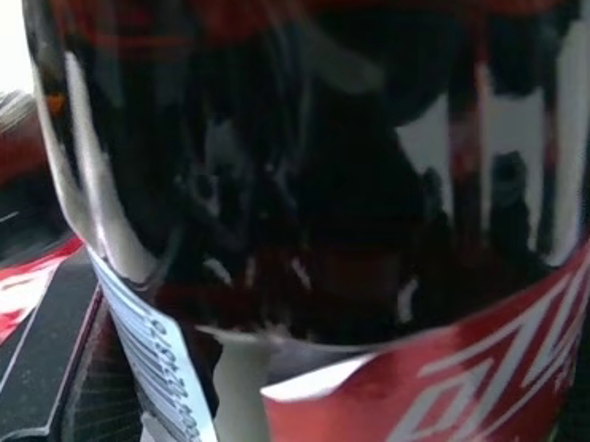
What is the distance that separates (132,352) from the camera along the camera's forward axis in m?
0.064

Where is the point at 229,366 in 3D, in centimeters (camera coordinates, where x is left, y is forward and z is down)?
(0.6, 5.5, 1.3)

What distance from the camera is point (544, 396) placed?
2.55 inches

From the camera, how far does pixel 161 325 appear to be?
0.056m

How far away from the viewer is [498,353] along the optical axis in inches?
2.23

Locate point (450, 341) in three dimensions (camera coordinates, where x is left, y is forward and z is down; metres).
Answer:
(-0.013, 0.054, 0.010)

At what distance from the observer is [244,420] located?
2.30 inches

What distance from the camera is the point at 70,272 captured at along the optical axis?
0.240ft

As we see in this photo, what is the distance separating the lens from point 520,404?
62mm

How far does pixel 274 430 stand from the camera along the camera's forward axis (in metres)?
0.058

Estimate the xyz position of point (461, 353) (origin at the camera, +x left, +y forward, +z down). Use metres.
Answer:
(-0.014, 0.055, 0.011)

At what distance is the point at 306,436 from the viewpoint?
57 mm

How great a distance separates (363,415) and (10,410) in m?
0.033
